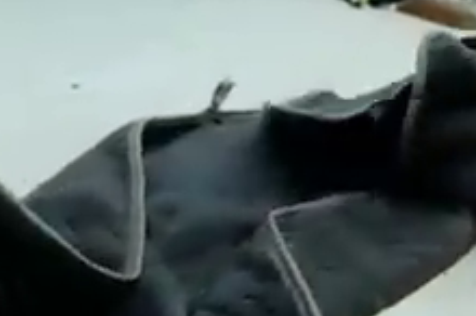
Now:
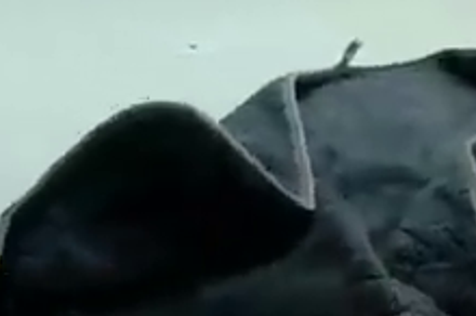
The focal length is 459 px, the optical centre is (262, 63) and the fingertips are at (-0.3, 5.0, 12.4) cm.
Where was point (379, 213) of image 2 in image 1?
[196, 287]
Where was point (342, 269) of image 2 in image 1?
out of view
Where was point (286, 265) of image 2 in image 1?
out of view
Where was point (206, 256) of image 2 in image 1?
out of view
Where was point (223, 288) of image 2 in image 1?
out of view
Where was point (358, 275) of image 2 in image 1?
out of view
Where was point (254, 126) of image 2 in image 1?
[96, 176]
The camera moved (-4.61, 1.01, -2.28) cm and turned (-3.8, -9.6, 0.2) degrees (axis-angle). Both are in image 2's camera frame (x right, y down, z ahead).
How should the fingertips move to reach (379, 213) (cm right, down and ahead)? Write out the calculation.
In image 1: (196, 287)
Lens distortion: too large to triangulate
Depth ~ 24.5 cm
Right of the camera ~ 6.7 cm
Down from the camera ~ 8.5 cm
Offset = (right, down, depth) - fingertips = (6.7, 8.5, 24.5) - (-0.3, 5.0, 12.4) = (7.0, 3.5, 12.1) cm
Is that point where the fingertips would close? no
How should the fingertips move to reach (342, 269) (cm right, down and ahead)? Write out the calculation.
In image 1: out of view, so can't triangulate
Depth ~ 17.7 cm
Right of the camera ~ 3.4 cm
Down from the camera ~ 8.6 cm
Offset = (right, down, depth) - fingertips = (3.4, 8.6, 17.7) - (-0.3, 5.0, 12.4) = (3.7, 3.6, 5.3) cm
Is that point where the fingertips would close? no
